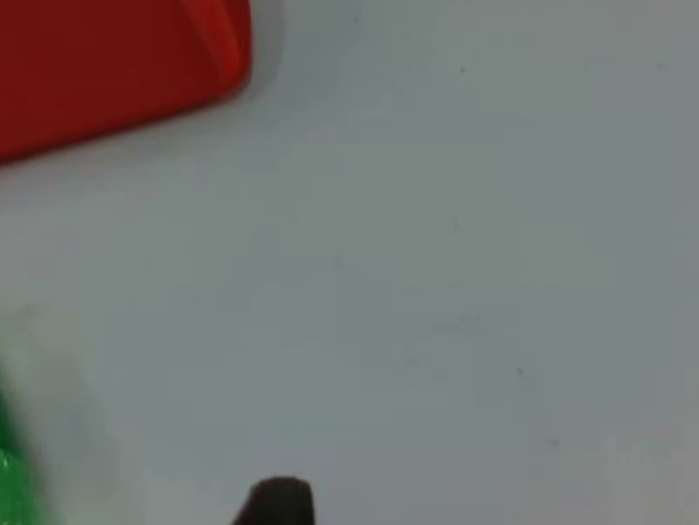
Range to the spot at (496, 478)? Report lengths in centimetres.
43 centimetres
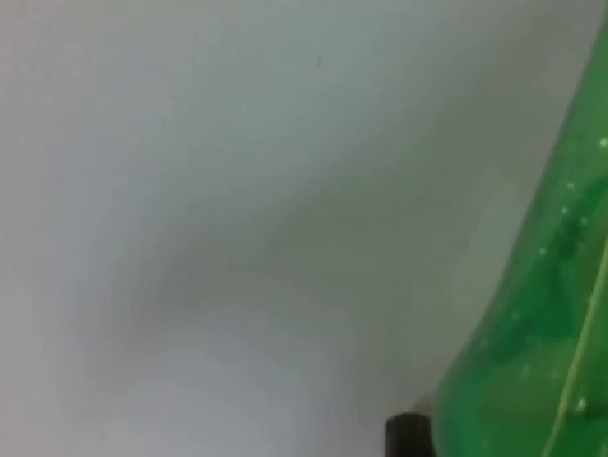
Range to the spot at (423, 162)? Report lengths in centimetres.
11 centimetres
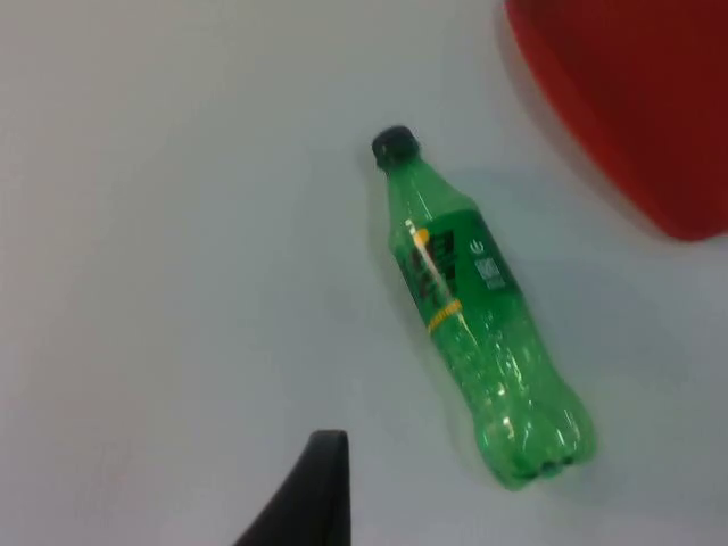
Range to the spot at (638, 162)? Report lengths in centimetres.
50 centimetres
